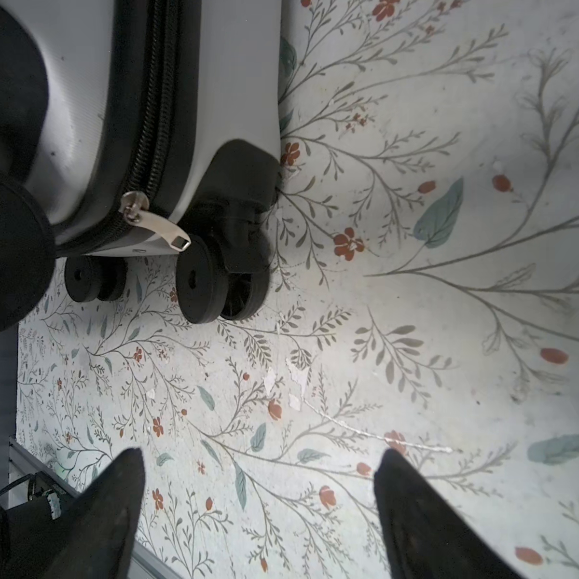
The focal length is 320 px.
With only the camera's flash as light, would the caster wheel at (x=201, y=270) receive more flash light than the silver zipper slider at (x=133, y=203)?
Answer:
No.
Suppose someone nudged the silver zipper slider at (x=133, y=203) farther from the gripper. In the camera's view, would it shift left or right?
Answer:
Left.
